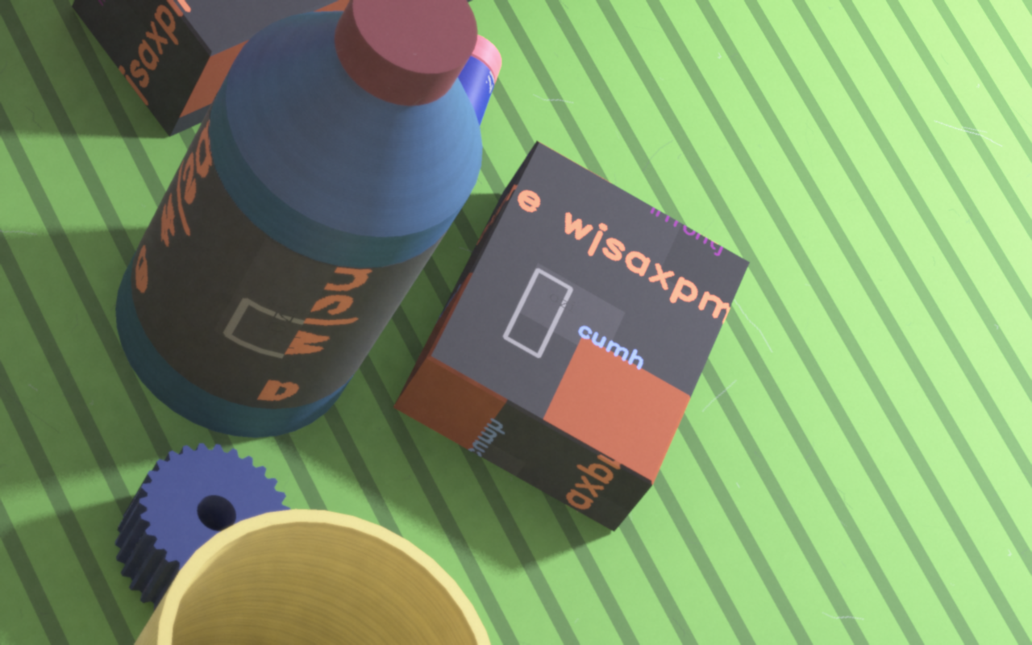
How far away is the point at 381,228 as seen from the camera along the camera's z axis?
2.615ft

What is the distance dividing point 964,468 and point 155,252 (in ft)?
0.80

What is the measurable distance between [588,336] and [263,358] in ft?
0.32

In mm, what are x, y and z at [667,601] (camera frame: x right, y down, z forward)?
(39, 72, 893)

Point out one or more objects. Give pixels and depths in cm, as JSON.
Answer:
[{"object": "bottle", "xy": [302, 213], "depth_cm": 79.3}]

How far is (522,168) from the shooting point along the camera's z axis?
91.9 centimetres

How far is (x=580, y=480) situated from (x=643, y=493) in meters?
0.02

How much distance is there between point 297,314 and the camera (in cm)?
82.4

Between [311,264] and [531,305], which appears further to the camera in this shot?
[531,305]

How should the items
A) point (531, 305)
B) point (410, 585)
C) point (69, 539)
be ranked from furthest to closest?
point (531, 305) > point (69, 539) > point (410, 585)

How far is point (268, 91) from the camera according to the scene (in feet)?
2.61

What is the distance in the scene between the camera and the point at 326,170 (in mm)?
790

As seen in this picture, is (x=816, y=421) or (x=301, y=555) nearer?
(x=301, y=555)

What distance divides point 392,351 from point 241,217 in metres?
0.11

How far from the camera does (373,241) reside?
0.80 metres

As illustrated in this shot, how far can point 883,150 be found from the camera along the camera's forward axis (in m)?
1.00

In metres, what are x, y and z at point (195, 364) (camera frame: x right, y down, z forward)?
(-0.079, 0.010, 0.851)

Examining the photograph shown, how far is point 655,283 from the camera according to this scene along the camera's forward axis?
35.88 inches
